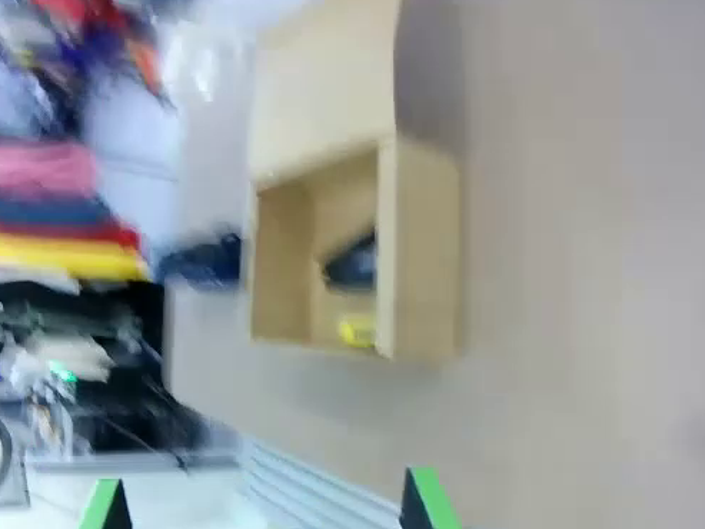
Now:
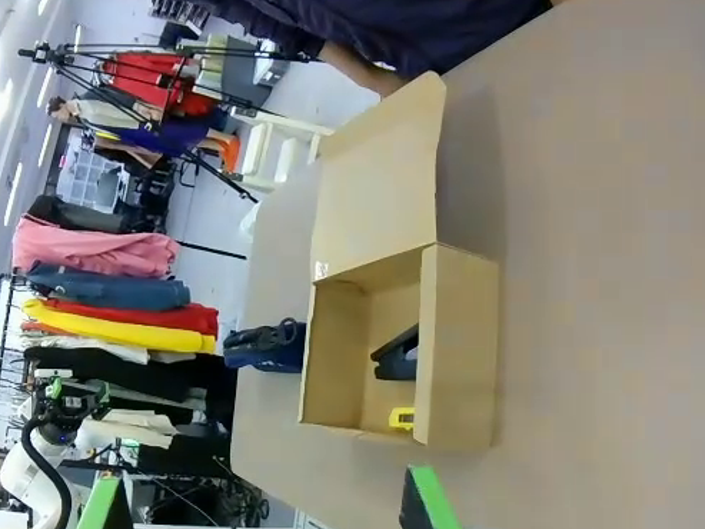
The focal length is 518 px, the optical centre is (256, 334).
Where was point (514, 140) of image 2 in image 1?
[476, 35]
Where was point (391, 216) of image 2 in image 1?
[340, 113]
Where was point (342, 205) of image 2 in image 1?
[283, 104]
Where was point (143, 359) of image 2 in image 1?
[75, 289]
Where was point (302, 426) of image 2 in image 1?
[250, 346]
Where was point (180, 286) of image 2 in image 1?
[106, 207]
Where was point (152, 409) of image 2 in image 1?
[86, 340]
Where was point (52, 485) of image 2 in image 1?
out of view
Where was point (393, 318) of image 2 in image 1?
[342, 224]
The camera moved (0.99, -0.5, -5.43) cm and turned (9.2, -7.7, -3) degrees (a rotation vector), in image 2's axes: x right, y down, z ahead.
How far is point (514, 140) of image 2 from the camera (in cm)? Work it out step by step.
Match in image 1: (476, 35)
Lens distortion: too large to triangulate
Depth by eye ≈ 46.1 cm
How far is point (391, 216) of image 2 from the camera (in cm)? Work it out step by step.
Match in image 1: (340, 113)
Lens distortion: too large to triangulate
Depth by eye ≈ 51.7 cm
